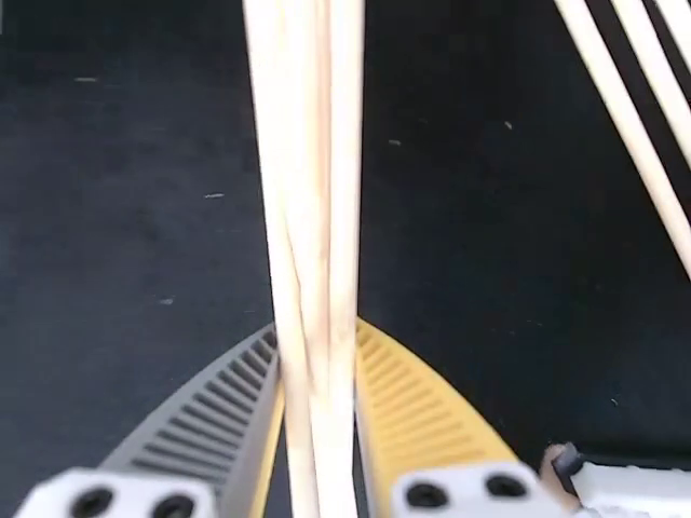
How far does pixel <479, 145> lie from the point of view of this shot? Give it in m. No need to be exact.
about 0.15m
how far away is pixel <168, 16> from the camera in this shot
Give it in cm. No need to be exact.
about 15cm
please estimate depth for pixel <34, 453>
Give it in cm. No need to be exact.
about 22cm
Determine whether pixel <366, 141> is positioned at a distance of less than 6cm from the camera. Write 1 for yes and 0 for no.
0
